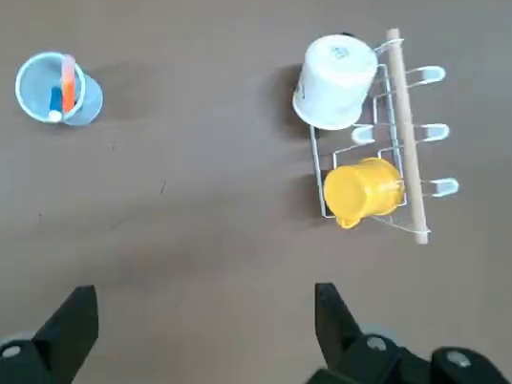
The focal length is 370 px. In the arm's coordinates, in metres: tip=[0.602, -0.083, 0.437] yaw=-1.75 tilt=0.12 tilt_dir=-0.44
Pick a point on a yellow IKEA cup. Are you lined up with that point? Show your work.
Yellow IKEA cup: pixel (360, 190)
Where the gripper would land: (216, 192)
Offset right in the picture ≈ 0.169 m
Offset up in the picture ≈ 0.013 m
Picture right, in the arm's axes = (cos(yaw), sin(yaw)) = (cos(-1.75), sin(-1.75)) = (-0.178, -0.984)
Picture up, in the arm's axes = (-sin(yaw), cos(yaw)) = (0.984, -0.178)
Move = offset right × picture right + offset up × picture up = 0.169 × (-0.178, -0.984) + 0.013 × (0.984, -0.178) = (-0.017, -0.169) m
Goal = tip + move = (0.602, -0.083) + (-0.017, -0.169) = (0.585, -0.252) m
Length of the move = √((-0.017)² + (-0.169)²) = 0.170 m
Lined up (within 0.02 m)? 0.170 ≥ 0.02, so no
